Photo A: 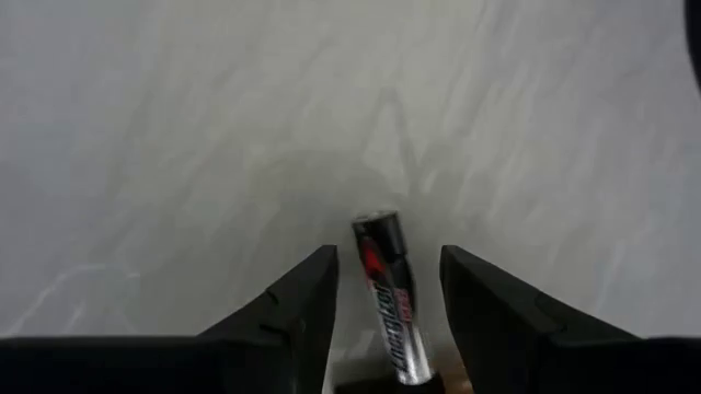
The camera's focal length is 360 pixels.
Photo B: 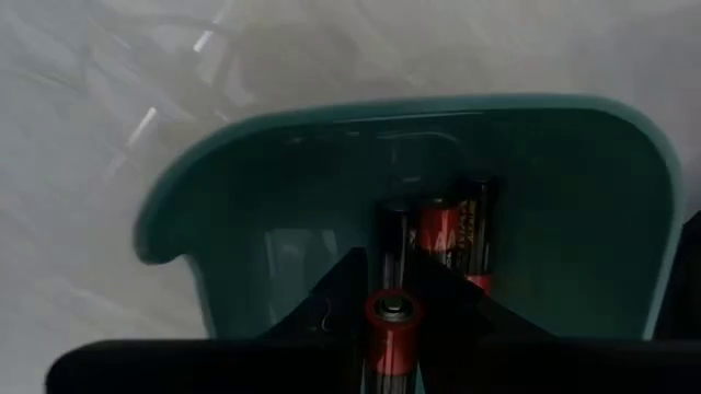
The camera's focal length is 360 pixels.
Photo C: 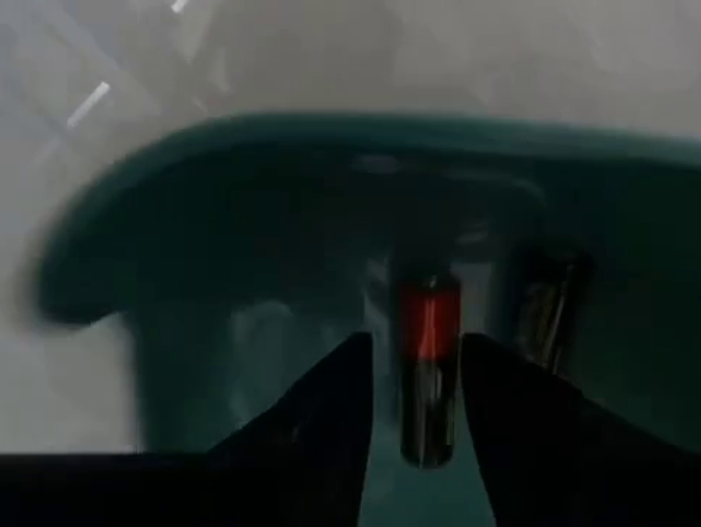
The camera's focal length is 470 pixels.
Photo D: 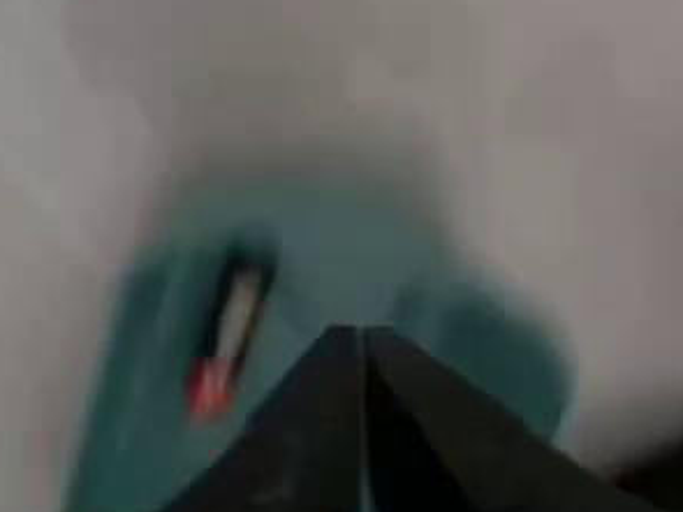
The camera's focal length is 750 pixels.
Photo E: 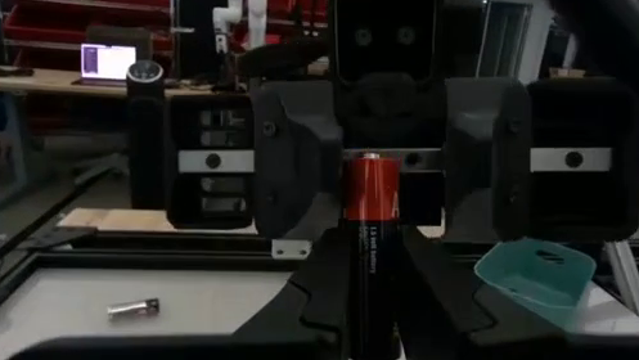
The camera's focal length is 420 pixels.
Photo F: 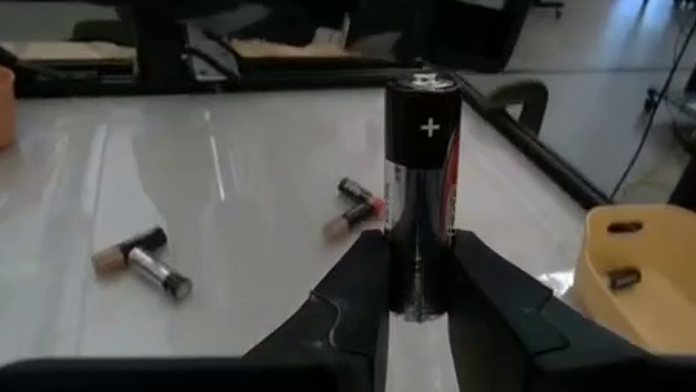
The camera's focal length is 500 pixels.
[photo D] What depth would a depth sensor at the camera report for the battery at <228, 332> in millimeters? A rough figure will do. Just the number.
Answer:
228
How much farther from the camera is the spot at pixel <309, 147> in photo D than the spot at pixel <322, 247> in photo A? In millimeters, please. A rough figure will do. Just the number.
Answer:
102
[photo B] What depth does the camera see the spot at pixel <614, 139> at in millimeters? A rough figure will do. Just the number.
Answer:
74
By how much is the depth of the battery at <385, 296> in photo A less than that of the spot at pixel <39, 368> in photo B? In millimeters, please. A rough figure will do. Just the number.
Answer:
46
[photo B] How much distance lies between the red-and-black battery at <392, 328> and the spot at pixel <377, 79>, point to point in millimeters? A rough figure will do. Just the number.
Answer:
79
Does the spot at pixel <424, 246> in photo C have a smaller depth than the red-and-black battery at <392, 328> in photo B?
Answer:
no
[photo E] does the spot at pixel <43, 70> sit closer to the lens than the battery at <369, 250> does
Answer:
no
